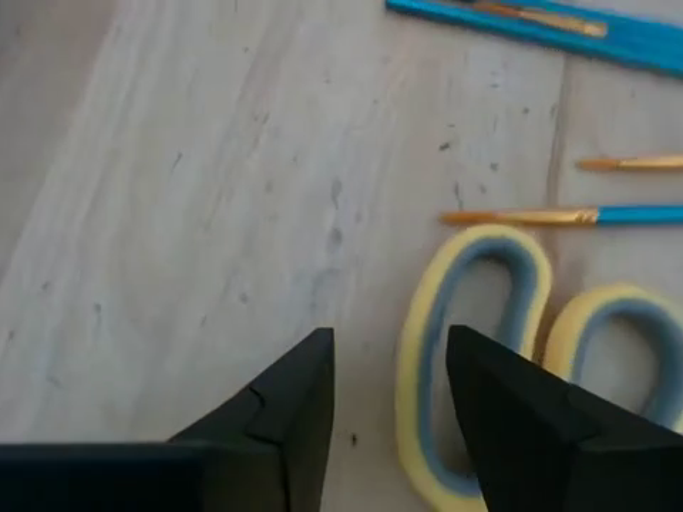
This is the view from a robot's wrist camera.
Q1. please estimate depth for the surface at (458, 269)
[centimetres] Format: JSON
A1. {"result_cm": 12.5}

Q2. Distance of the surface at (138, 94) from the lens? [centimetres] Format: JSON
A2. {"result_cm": 13.6}

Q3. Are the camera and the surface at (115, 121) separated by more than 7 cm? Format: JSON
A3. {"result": true}

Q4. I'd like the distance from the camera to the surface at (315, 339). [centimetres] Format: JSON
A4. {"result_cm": 9.7}

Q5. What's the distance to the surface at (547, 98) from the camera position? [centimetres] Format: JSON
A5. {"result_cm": 13.7}

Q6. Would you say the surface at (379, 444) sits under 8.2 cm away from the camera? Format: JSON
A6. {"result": false}

